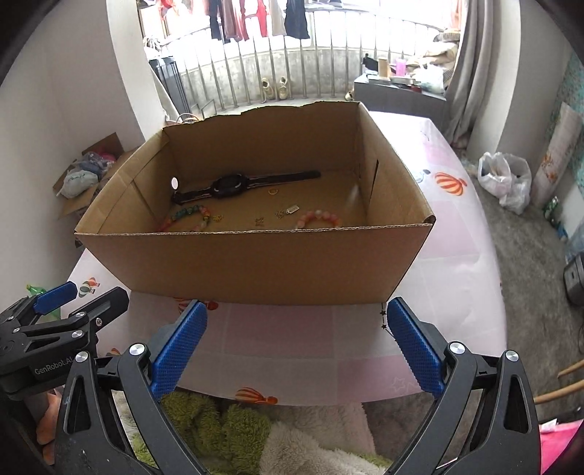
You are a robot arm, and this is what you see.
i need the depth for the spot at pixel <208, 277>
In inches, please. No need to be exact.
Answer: I'd say 6 in.
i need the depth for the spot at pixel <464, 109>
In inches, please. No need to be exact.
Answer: I'd say 37 in.
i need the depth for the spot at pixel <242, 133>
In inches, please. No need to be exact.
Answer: I'd say 11 in.
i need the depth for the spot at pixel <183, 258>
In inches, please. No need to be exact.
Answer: I'd say 5 in.
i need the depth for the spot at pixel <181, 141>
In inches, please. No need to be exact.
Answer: I'd say 11 in.
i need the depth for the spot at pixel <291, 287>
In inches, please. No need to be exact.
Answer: I'd say 6 in.
